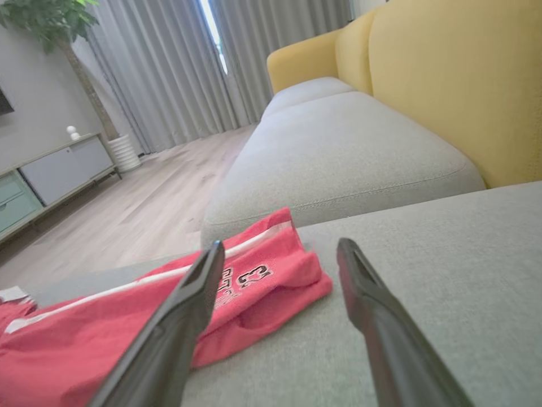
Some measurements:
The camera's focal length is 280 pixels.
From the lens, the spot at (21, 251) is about 1.8 meters away.
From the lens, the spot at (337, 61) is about 2.3 meters away.
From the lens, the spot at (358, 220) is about 0.4 meters away.
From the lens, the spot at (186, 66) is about 3.4 meters away.
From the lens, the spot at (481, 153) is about 0.5 meters away.
